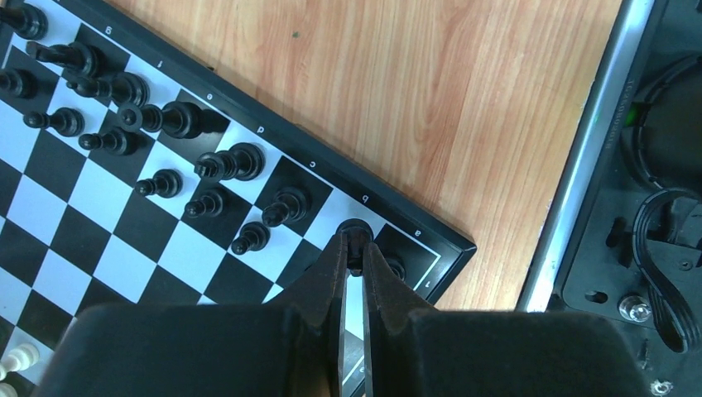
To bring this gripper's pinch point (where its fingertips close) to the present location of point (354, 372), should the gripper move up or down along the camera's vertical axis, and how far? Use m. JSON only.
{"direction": "down", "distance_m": 0.078}

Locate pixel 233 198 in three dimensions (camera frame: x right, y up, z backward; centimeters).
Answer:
(-6.6, 0.2, -19.0)

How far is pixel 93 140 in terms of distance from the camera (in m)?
0.173

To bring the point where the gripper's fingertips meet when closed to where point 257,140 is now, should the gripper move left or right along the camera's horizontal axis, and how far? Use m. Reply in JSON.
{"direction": "left", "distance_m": 0.050}

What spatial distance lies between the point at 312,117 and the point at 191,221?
0.286ft

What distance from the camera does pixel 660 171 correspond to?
0.509 ft

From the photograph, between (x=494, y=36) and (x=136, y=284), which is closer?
(x=494, y=36)

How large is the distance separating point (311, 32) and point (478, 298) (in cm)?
17.0

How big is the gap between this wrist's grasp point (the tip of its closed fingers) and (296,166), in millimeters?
57

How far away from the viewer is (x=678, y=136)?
0.142m

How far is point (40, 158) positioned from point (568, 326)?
0.865ft

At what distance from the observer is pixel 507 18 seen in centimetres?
17.2

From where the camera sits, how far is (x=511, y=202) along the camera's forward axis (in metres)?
0.188

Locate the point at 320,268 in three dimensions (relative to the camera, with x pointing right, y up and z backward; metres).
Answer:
(-0.011, -0.019, -0.105)

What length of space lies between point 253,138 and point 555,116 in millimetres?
152

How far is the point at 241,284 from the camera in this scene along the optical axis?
19.9 cm

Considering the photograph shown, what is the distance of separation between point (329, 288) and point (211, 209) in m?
0.115

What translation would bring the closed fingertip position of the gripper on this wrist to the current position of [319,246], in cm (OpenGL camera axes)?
(-1.9, -0.5, -3.9)

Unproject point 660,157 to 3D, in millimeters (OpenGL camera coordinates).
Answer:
(130, 19, -152)

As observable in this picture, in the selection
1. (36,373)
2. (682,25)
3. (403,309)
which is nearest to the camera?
(403,309)

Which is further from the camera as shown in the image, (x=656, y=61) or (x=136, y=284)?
(x=136, y=284)

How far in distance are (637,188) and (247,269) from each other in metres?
0.202

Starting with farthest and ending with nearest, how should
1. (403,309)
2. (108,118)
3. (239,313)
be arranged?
(108,118) → (403,309) → (239,313)

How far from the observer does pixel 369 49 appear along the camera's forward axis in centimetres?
18.3

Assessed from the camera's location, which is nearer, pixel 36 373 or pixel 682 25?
pixel 682 25

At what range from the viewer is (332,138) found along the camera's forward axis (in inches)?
7.64

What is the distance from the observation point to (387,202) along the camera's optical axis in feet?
0.590
